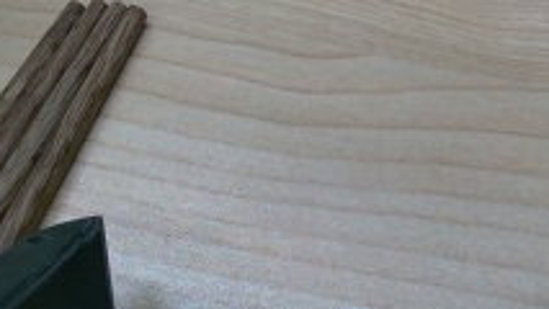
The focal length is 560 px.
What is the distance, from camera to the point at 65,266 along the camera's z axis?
0.07 m

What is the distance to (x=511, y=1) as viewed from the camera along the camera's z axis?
134 mm

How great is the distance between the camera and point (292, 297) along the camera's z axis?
0.326ft

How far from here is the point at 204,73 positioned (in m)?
0.13

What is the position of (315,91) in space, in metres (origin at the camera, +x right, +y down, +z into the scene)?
(0.009, -0.014, 0.124)

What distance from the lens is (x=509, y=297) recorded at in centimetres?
9.6

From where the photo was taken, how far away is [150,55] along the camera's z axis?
0.13 m

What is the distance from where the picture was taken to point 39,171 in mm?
113

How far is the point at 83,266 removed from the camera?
7.7 cm

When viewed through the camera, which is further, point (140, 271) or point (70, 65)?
point (70, 65)

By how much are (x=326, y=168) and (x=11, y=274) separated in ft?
0.20

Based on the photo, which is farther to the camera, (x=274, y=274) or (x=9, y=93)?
(x=9, y=93)

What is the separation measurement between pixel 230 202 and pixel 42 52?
0.06 metres

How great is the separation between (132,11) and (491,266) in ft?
0.32

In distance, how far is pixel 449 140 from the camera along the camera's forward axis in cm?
11.5

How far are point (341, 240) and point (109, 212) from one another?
0.05 m

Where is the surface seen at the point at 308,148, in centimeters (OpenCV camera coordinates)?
(0.7, -0.1, 11.6)

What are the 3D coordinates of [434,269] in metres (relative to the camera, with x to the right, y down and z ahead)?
(0.030, 0.021, 0.100)

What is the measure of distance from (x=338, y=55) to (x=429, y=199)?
41 millimetres

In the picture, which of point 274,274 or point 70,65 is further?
point 70,65

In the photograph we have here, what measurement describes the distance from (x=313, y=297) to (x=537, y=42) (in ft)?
0.26
